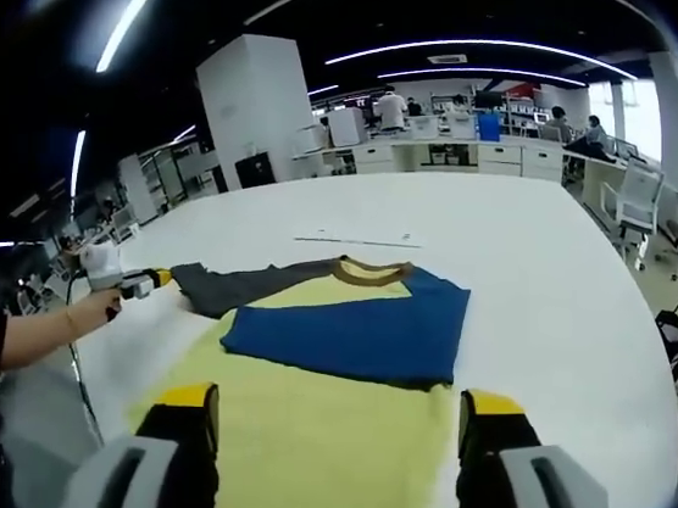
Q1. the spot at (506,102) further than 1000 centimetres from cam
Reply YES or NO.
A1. NO

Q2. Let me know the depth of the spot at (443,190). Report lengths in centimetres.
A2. It's about 73.1 centimetres away.

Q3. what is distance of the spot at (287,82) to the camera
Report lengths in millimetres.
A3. Approximately 2720 millimetres.

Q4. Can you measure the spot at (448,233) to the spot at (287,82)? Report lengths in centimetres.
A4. Just about 323.9 centimetres.

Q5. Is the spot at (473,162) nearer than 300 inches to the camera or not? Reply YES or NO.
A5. YES

